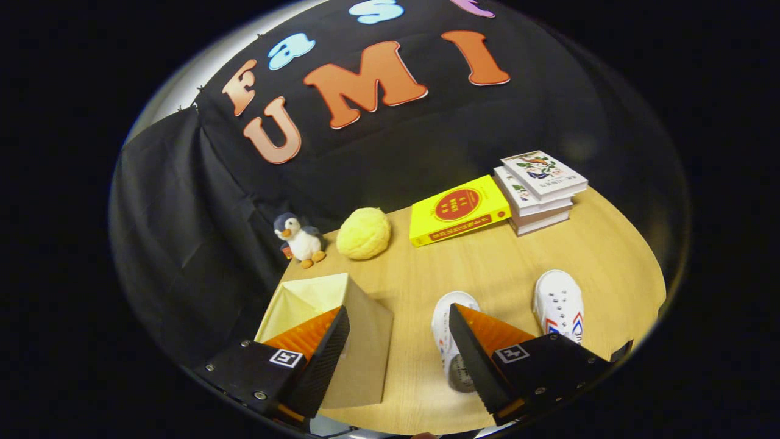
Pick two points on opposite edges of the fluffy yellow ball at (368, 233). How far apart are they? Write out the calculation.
Actual span ≈ 14.6 cm
Edge pixels: (337, 233), (391, 233)
Span in pixels = 391 - 337 = 54 px
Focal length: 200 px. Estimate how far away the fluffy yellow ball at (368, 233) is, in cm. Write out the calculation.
Distance from the camera = focal length × actual span / span in pixels = 200 × 14.6 / 54 = 54.1 cm
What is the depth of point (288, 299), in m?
0.364
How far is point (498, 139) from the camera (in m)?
0.569
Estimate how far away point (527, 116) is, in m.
0.482
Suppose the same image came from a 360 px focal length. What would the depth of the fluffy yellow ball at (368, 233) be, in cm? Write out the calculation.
Distance from the camera = focal length × actual span / span in pixels = 360 × 14.6 / 54 = 97.3 cm
